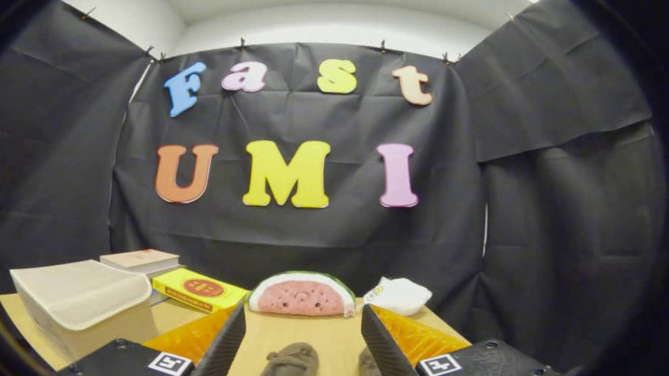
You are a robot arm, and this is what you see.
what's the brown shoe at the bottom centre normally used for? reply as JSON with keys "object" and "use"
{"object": "brown shoe", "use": "worn on the foot to protect it when walking"}
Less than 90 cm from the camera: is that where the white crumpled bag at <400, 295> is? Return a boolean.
true
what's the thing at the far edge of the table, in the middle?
It's a plush shaped like a watermelon slice, with a little face on it.
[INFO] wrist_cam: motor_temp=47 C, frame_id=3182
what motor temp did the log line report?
47 C
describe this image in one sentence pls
A gripper's two orange fingers reach over a wooden table with brown shoes, a watermelon-slice plush, a yellow box and a pale bin, in front of a black cloth backdrop with colourful letters spelling "Fast UMI".
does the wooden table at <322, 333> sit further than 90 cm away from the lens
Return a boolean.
false
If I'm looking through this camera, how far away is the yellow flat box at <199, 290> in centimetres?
roughly 55.9 cm
